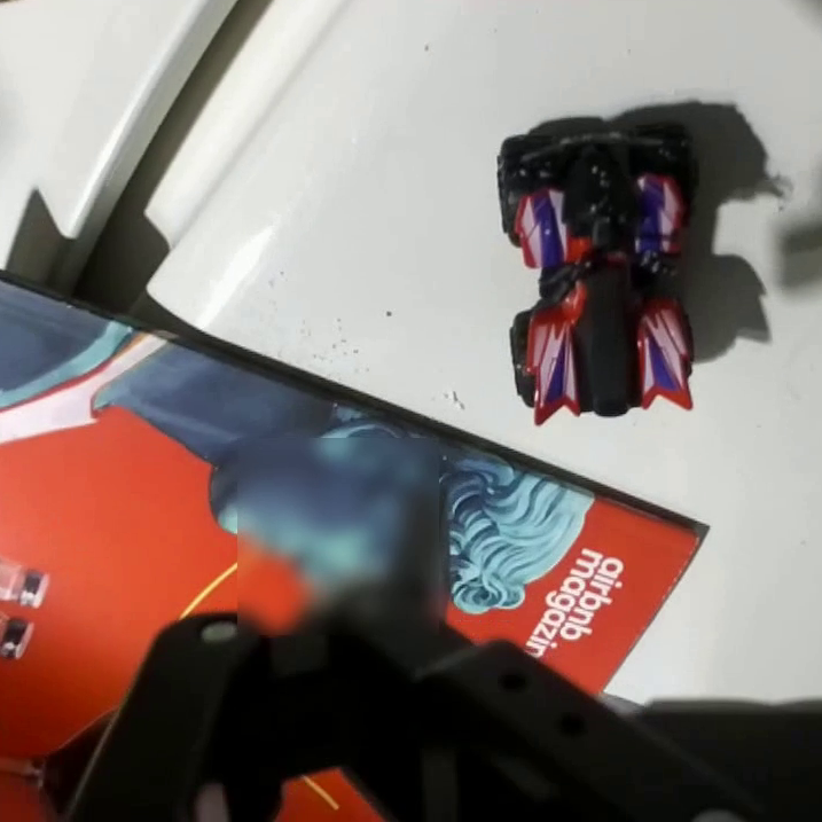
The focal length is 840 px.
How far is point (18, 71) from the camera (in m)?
0.283
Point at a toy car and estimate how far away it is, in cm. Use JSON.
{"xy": [600, 184], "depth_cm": 22.8}
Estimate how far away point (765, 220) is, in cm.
26.2
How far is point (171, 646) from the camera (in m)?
0.105
